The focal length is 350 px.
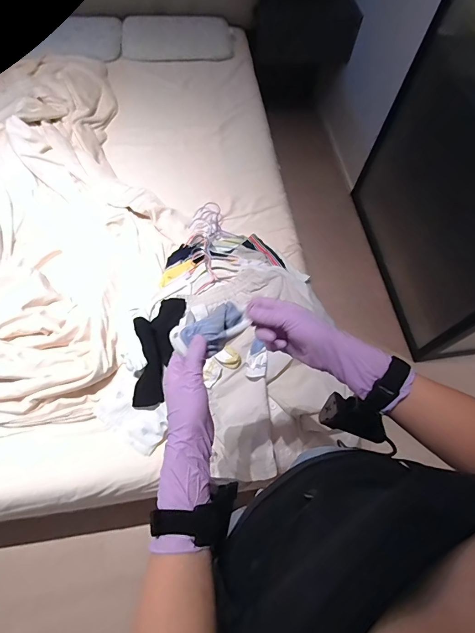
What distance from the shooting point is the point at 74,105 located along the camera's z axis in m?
1.215

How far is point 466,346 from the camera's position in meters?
2.083

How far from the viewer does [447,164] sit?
1354 millimetres

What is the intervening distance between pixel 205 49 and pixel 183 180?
0.766m

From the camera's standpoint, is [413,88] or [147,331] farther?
[413,88]

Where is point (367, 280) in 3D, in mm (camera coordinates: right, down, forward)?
(631, -173, 1680)

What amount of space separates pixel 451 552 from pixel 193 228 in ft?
3.206

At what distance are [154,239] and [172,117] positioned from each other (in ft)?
2.017

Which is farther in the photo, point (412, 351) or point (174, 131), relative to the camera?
point (412, 351)

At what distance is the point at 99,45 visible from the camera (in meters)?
1.446

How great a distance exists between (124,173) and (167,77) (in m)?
0.566

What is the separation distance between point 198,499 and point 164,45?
1.791 meters

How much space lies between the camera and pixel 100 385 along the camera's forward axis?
0.836 meters

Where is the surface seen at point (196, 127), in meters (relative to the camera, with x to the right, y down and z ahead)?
(-0.154, -0.710, 1.300)

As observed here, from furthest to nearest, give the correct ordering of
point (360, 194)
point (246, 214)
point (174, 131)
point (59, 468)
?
point (360, 194)
point (174, 131)
point (246, 214)
point (59, 468)

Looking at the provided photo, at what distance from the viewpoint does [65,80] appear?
127.8 cm

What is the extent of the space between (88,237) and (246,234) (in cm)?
47.1

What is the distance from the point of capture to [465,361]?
1.596 meters

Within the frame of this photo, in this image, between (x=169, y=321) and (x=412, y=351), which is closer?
(x=169, y=321)

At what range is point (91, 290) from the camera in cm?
92.7

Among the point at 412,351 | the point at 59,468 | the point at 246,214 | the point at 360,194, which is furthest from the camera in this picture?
the point at 360,194

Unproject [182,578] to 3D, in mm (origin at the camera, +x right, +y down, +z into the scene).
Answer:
(-48, 231, 303)

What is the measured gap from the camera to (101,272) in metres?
0.963
